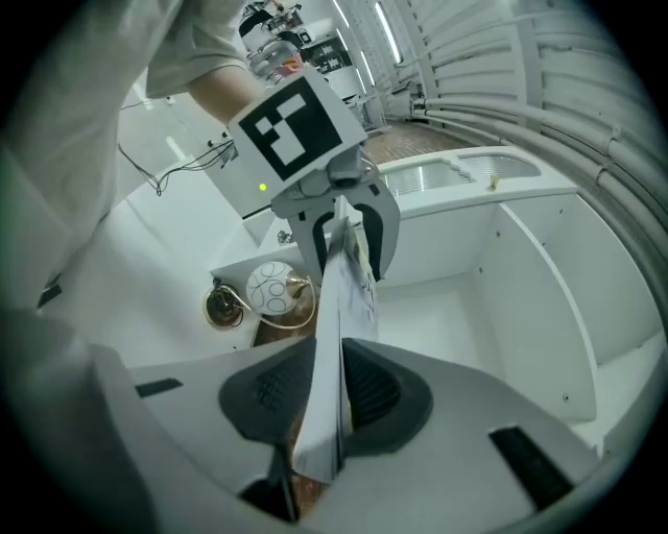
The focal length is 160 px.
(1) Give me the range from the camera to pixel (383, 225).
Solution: It's 0.146 metres away.
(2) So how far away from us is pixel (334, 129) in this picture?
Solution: Looks like 0.080 metres.
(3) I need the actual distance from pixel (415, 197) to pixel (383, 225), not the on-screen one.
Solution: Estimated: 0.193 metres.
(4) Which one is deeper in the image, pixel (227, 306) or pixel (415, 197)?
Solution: Pixel (227, 306) is more distant.
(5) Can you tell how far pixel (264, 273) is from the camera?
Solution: I'd estimate 0.315 metres.
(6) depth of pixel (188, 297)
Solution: Roughly 0.378 metres from the viewpoint.
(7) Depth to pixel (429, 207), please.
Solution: That's 0.249 metres.
